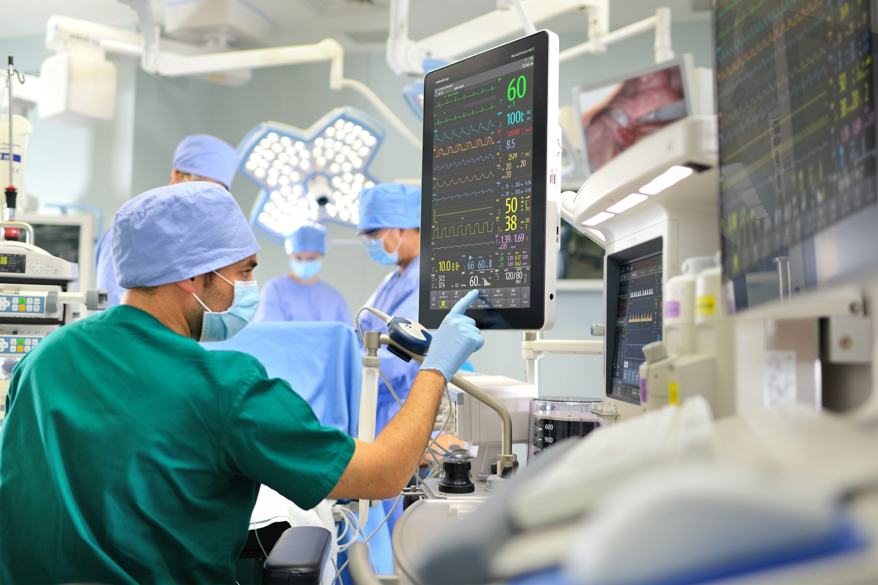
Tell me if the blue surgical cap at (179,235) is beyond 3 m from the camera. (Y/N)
N
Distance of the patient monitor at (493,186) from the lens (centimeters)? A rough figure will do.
170 cm
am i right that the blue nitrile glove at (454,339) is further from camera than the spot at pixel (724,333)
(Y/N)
Y
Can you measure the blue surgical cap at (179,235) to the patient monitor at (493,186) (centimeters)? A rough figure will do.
57 cm
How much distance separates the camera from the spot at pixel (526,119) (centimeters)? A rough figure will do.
164 cm
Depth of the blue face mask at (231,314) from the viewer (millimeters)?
1705 mm
